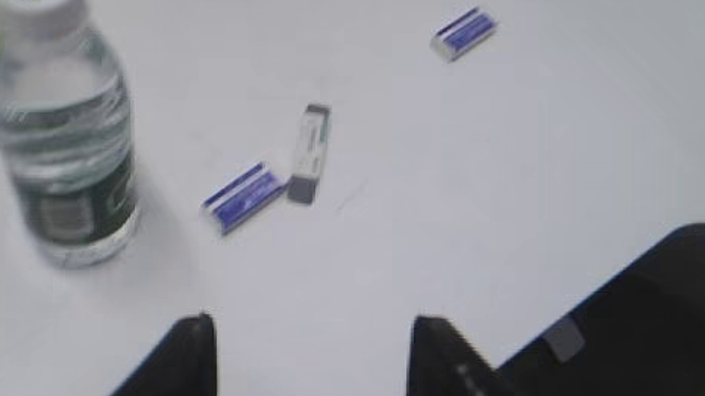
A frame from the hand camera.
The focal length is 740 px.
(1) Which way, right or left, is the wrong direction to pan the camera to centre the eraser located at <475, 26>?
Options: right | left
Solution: left
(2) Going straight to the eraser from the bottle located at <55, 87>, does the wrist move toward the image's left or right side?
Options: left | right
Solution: right
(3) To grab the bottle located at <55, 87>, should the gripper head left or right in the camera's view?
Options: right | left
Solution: left
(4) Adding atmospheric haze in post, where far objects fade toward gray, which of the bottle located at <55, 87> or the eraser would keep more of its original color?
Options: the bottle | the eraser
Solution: the bottle
